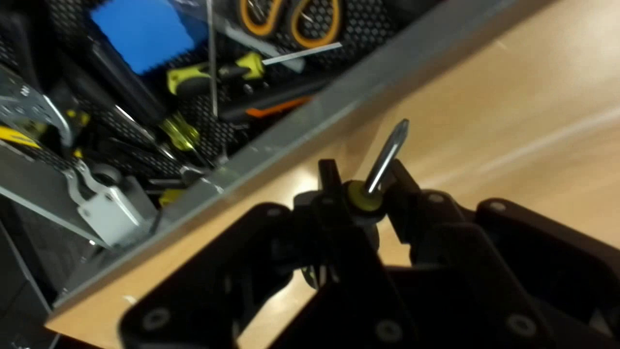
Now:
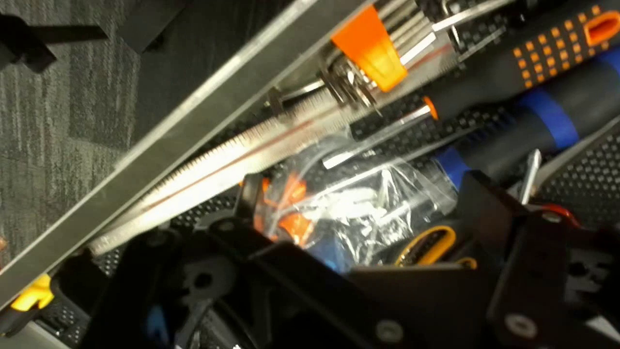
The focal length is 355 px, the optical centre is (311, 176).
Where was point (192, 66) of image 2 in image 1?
out of view
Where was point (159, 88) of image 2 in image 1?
out of view
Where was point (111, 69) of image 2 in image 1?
out of view
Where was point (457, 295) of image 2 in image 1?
on the gripper
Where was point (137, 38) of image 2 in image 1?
out of view
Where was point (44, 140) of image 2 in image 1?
out of view
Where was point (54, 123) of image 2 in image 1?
out of view
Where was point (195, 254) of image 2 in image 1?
on the gripper
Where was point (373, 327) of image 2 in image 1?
on the gripper
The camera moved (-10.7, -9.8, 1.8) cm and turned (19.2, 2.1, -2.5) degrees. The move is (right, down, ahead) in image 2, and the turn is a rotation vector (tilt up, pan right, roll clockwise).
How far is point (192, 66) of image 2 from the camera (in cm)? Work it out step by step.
In image 1: out of view, so can't triangulate
Estimated depth: about 103.9 cm
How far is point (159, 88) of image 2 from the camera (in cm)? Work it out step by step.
In image 1: out of view, so can't triangulate
Estimated depth: about 106.8 cm
